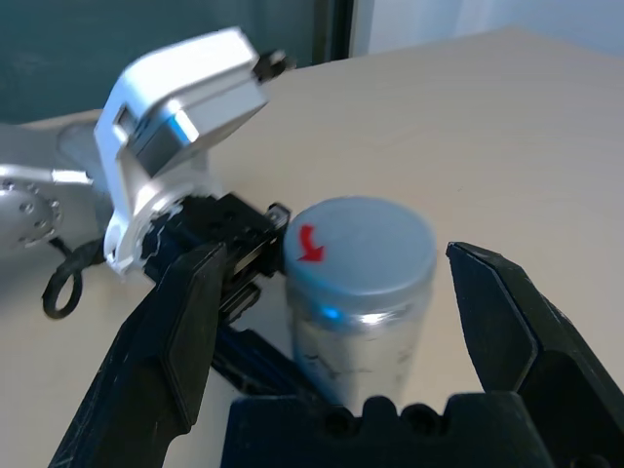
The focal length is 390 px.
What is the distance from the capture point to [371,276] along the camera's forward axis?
0.12 meters

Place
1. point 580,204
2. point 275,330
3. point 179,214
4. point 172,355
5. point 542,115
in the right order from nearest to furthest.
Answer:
point 172,355 < point 179,214 < point 275,330 < point 580,204 < point 542,115

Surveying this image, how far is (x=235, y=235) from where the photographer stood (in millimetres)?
174

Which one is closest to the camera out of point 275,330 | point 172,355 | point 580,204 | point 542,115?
point 172,355

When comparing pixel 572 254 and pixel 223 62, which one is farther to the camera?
pixel 572 254

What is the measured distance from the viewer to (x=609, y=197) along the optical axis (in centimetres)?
45.5

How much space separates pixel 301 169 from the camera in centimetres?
47.7

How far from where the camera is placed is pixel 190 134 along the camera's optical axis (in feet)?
0.43

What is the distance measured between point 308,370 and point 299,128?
17.95 inches

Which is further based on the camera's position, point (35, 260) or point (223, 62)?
point (35, 260)

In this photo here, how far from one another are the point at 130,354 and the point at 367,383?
0.293 feet

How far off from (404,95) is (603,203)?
34.6 cm

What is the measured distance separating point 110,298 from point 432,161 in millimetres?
404

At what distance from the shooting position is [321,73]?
0.72 meters

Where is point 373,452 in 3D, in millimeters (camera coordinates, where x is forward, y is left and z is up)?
(53, -9, -30)

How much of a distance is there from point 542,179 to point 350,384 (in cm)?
45.7

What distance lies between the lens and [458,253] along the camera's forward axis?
0.12 m

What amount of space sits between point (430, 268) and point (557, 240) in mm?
353

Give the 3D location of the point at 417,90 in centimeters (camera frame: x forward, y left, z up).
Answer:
(68.3, -19.7, 25.7)

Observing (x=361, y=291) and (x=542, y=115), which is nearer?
(x=361, y=291)

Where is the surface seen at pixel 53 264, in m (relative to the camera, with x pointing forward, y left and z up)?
(0.338, 0.224, -0.027)

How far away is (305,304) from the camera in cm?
12.4

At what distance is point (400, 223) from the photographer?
0.440 feet
